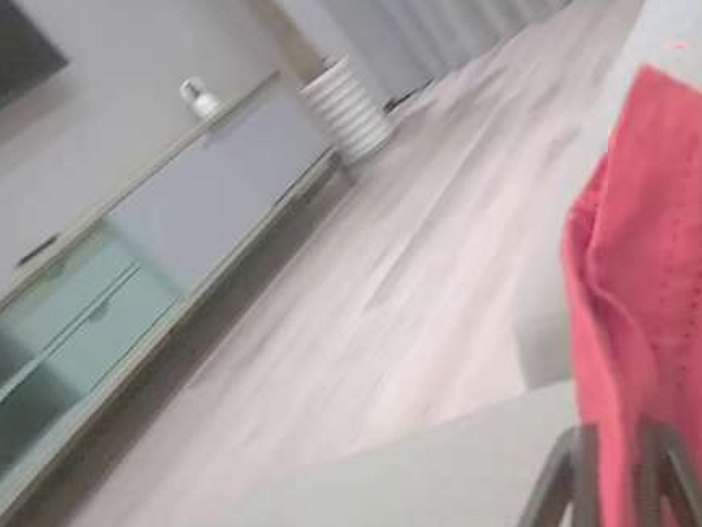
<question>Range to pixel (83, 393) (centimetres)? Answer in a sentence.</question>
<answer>The camera is separated from pixel (83, 393) by 239.1 cm.</answer>
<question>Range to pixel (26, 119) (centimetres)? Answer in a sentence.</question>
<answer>The camera is separated from pixel (26, 119) by 298.8 cm.</answer>
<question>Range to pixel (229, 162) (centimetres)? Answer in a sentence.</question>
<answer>The camera is separated from pixel (229, 162) by 299.1 cm.</answer>
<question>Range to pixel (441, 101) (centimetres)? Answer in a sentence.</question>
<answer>The camera is separated from pixel (441, 101) by 363.7 cm.</answer>
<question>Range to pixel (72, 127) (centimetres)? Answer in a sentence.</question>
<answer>The camera is separated from pixel (72, 127) by 308.5 cm.</answer>
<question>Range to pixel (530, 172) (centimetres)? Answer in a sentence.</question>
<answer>The camera is separated from pixel (530, 172) by 205.4 cm.</answer>
